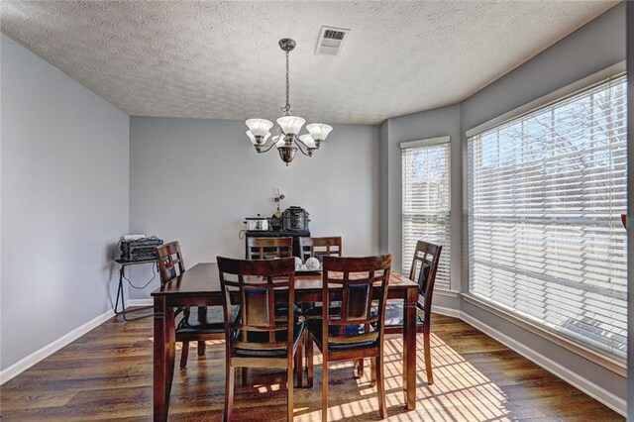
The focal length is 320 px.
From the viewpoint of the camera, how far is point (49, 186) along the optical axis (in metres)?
2.93

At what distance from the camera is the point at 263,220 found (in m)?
4.32

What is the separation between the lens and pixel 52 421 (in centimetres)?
200

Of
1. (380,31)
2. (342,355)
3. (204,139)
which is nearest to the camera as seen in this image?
(342,355)

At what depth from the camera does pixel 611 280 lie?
2.12 metres

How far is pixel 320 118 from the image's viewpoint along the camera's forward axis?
448 cm

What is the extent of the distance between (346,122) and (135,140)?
2.93 meters

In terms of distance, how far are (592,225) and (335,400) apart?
216 centimetres

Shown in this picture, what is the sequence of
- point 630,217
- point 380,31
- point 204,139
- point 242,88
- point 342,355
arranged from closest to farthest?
point 630,217, point 342,355, point 380,31, point 242,88, point 204,139

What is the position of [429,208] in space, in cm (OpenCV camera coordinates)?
(144, -3, 416)

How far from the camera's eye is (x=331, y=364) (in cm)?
275

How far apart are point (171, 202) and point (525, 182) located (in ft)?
13.7

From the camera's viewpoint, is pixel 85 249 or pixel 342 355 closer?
pixel 342 355

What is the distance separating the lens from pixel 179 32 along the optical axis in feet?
7.79

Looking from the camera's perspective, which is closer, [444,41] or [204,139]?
[444,41]

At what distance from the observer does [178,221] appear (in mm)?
4488

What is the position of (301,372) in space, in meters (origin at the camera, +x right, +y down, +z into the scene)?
(-0.11, 1.20, 2.40)

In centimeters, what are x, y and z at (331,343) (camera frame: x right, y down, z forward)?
(9, 81, 198)

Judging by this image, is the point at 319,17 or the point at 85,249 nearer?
the point at 319,17

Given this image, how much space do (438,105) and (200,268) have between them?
10.8 ft

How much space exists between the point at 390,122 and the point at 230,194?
244cm

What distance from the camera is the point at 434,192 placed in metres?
4.13

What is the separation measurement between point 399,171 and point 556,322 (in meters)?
2.45
